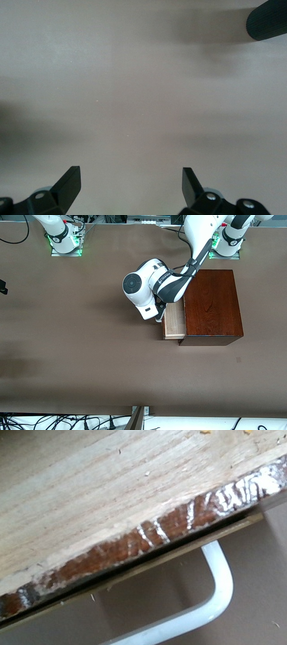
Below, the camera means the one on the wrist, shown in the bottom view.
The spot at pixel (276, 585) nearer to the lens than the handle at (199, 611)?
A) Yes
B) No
B
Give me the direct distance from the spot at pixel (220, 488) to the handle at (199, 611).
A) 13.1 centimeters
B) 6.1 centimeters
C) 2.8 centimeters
B
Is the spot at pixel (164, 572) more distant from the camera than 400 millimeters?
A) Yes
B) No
B
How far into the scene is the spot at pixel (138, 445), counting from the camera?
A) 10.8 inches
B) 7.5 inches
B
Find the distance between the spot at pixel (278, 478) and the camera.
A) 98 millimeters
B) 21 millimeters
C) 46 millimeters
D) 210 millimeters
A
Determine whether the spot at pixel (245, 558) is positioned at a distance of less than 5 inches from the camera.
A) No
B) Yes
A
